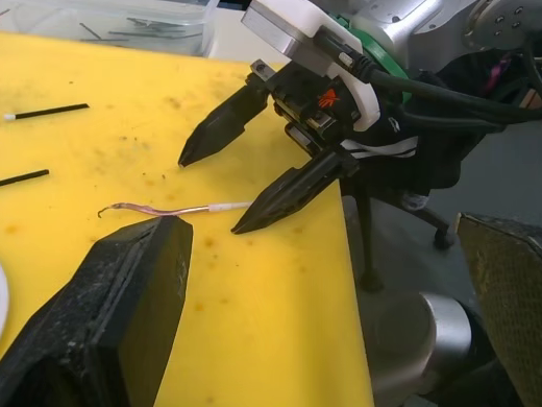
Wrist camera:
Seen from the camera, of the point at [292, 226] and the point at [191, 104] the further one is the point at [191, 104].
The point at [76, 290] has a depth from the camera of 6.4 centimetres.
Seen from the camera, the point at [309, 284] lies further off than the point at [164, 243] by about 14.2 centimetres.
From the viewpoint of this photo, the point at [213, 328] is 19.5 centimetres away.
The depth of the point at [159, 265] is 7.4 centimetres.
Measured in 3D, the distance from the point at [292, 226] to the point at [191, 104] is 15.5 centimetres.
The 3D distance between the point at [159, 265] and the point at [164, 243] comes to 0.5 centimetres.
